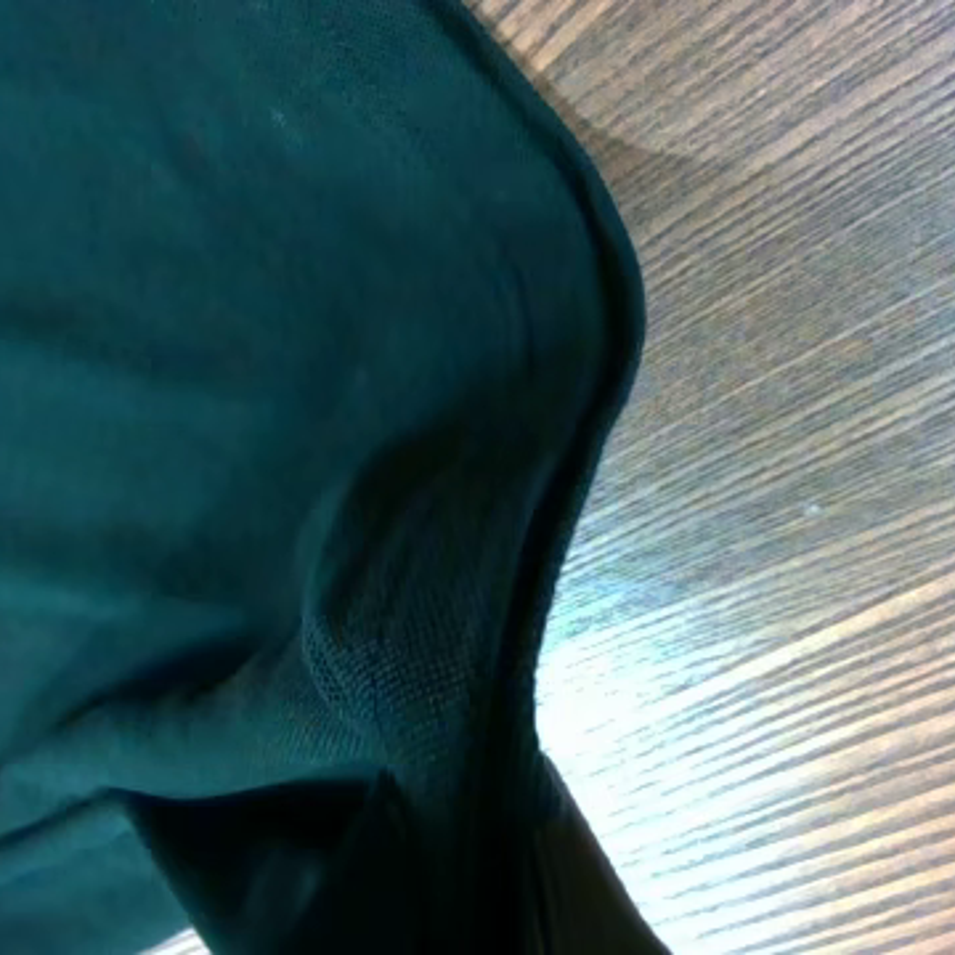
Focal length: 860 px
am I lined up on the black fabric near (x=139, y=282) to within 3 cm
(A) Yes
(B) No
B
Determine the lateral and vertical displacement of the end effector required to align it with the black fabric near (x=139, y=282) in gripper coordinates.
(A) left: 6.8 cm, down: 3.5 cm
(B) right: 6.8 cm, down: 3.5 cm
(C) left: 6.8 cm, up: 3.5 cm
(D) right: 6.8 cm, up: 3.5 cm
C
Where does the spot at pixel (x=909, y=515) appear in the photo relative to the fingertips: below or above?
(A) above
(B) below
A
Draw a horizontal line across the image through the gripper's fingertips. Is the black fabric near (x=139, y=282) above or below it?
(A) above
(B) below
A
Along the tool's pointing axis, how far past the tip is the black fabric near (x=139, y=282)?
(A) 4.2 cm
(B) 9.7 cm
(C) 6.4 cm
B
